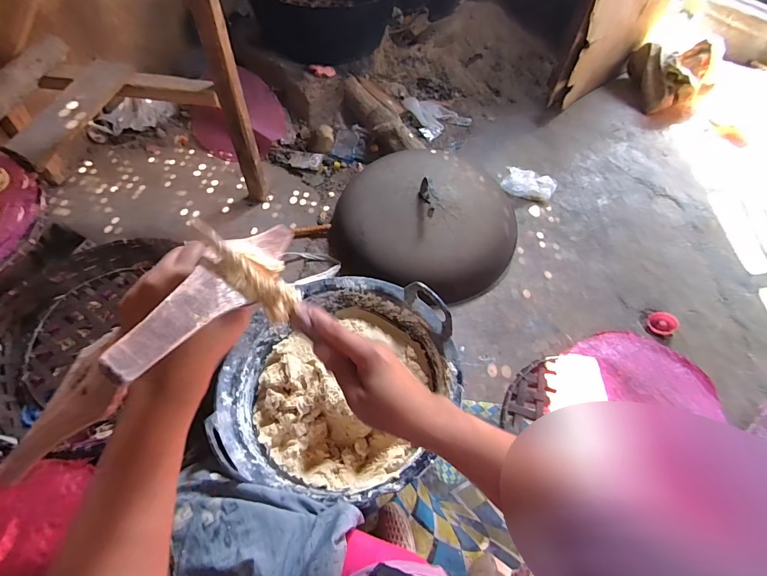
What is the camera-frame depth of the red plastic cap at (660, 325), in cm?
95.8
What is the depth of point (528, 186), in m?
1.19
